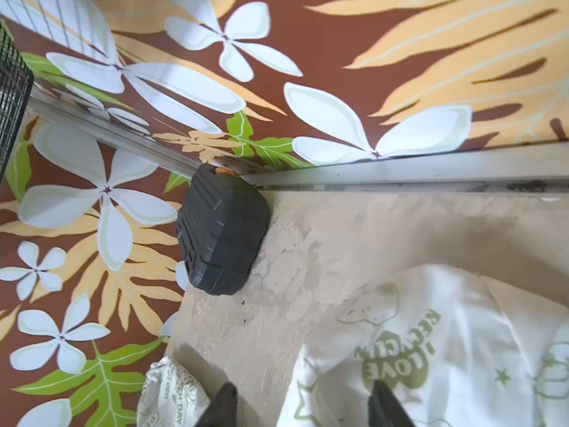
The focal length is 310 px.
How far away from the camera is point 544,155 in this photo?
179 mm

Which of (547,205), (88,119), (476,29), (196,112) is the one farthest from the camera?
(88,119)

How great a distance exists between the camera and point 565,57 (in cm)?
13.2

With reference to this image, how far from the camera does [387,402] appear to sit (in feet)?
0.27

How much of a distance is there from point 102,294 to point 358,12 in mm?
666

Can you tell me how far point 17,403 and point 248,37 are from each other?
72.2 cm

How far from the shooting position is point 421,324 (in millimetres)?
154

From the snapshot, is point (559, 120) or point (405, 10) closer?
point (405, 10)

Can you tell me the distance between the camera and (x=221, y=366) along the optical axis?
0.41 metres

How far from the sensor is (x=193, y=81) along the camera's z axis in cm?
30.1

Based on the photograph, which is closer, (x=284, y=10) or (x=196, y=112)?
(x=284, y=10)

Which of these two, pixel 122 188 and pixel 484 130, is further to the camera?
pixel 122 188

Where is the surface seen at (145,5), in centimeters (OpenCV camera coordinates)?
(-9.1, -12.7, 21.2)

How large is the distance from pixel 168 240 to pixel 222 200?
1.123 ft

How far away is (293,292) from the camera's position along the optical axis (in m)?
0.32

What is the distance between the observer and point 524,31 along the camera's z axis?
0.423ft

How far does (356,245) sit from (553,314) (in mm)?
148

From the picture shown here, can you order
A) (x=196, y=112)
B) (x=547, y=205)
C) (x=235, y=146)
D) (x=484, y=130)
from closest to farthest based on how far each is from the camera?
(x=547, y=205) < (x=484, y=130) < (x=196, y=112) < (x=235, y=146)

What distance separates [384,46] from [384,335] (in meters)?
0.14

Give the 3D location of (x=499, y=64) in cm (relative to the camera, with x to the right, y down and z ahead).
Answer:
(10.7, -6.8, 15.0)

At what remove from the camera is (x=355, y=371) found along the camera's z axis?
155mm

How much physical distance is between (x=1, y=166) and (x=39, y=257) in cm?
34.4

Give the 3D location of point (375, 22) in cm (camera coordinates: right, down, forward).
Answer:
(4.6, -8.8, 15.4)
